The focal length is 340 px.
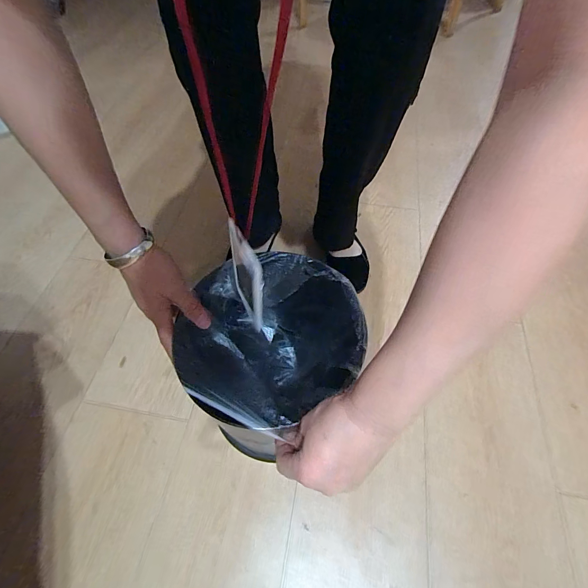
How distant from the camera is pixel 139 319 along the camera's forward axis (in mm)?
669

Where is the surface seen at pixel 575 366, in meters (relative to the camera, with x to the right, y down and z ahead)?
(0.519, 0.133, 0.611)

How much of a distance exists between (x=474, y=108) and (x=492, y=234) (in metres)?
1.159

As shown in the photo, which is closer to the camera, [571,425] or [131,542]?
[131,542]

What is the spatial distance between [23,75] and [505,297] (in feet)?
1.163

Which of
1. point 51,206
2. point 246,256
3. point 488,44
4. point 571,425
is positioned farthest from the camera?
point 488,44

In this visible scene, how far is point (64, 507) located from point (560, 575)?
0.710 metres

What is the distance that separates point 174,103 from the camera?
105.2 centimetres

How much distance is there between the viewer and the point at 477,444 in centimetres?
54.5

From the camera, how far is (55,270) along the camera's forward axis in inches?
28.70

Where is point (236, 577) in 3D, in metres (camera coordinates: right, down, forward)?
(-0.079, 0.389, 0.456)

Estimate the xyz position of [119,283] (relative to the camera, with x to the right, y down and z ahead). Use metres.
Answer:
(-0.368, -0.023, 0.711)

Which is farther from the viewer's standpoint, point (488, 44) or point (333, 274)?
point (488, 44)

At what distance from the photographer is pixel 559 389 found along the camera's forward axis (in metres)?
0.583

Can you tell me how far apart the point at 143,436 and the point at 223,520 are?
0.184 metres

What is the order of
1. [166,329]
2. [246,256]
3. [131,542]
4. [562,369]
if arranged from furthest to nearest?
[562,369] > [131,542] > [166,329] > [246,256]

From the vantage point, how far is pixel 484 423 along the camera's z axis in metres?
0.560

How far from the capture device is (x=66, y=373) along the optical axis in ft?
1.980

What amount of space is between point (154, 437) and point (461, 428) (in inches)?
19.96

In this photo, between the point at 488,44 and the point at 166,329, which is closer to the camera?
the point at 166,329

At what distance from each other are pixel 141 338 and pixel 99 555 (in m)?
0.334

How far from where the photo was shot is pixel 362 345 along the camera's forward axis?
0.375m

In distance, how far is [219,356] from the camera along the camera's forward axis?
15.26 inches
